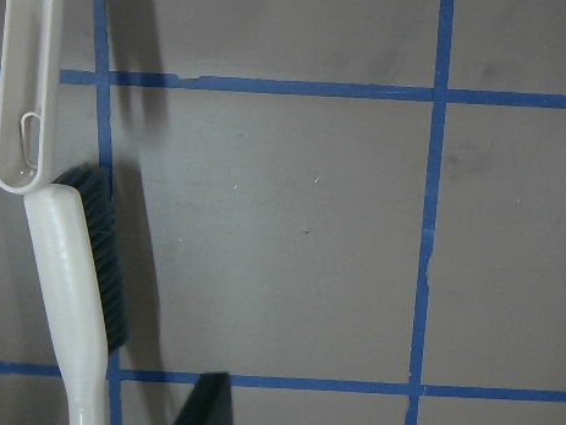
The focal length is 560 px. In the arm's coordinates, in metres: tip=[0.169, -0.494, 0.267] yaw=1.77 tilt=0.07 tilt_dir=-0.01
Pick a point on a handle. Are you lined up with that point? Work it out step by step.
Handle: at (22, 165)
Spot straight below the gripper: (382, 196)
Gap right in the image: about -0.222 m
Gap up in the image: about 0.038 m
Image right, in the arm's axes = (cos(yaw), sin(yaw)) = (cos(1.77), sin(1.77)) = (-0.198, 0.980)
Image up, in the arm's axes = (-sin(yaw), cos(yaw)) = (-0.980, -0.198)
Move = gap right * image right + gap up * image up = -0.222 * (-0.198, 0.980) + 0.038 * (-0.980, -0.198) = (0.007, -0.225) m
Target = tip + move = (0.169, -0.494) + (0.007, -0.225) = (0.176, -0.719) m
Length of the move = sqrt(0.007^2 + (-0.225)^2) = 0.225 m
Lined up (within 0.02 m)? 0.225 >= 0.02, so no
